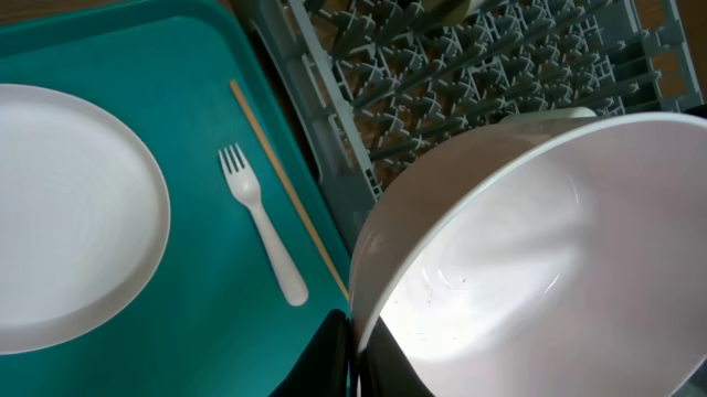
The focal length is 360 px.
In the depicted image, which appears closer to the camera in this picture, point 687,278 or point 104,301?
point 687,278

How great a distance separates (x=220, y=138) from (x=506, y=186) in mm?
269

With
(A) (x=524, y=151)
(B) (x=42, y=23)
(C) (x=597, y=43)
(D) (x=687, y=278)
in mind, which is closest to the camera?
(A) (x=524, y=151)

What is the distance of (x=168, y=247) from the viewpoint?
0.301 meters

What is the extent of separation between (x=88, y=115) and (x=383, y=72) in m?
0.265

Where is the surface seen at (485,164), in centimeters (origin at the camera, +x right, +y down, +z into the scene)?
(2.7, -0.7, 7.5)

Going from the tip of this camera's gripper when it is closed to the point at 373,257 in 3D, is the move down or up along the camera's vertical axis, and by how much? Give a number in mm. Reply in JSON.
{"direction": "up", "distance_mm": 20}

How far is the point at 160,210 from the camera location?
290mm

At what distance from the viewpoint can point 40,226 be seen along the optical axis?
0.265m

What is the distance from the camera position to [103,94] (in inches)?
11.27

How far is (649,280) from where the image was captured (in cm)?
12.5

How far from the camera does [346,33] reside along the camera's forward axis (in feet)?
1.136

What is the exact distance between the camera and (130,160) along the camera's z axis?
285 mm

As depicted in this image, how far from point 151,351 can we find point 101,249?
9.3cm

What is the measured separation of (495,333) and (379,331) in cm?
8.4

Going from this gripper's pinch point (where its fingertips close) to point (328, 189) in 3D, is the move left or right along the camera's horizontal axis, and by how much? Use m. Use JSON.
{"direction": "left", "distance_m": 0.023}

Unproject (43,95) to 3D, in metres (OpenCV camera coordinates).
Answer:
(-0.226, -0.076, 0.258)

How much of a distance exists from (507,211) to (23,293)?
0.330 meters

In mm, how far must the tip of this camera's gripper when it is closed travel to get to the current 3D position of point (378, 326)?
16

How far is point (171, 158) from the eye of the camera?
0.304 metres

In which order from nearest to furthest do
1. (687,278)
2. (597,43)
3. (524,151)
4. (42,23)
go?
(524,151), (687,278), (42,23), (597,43)

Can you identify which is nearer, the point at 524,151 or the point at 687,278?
the point at 524,151

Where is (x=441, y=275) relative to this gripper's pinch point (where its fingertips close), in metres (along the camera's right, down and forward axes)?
(0.033, -0.006, 0.036)

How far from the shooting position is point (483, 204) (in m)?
0.120

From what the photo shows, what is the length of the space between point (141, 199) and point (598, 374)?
0.312m

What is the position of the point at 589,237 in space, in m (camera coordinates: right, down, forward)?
(0.087, 0.014, 0.132)

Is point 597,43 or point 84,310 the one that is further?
point 597,43
